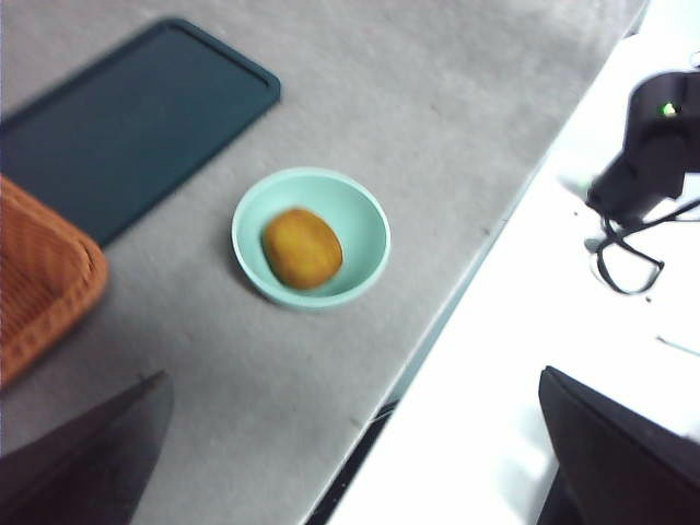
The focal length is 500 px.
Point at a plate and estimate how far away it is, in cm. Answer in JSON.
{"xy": [131, 119], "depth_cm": 46.8}
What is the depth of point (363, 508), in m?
0.344
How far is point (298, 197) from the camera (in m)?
0.425
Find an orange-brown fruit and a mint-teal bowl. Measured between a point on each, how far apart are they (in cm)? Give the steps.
Orange-brown fruit: at (303, 247), depth ≈ 38.6 cm
Mint-teal bowl: at (369, 213), depth ≈ 41.7 cm
Difference in the image plane ≈ 6.0 cm
Depth difference = 41.7 − 38.6 = 3.1 cm
Straight-line distance = √(difference in the image plane² + depth difference²) = √(6.0² + 3.1²) = 6.8 cm
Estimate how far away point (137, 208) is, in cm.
42.3
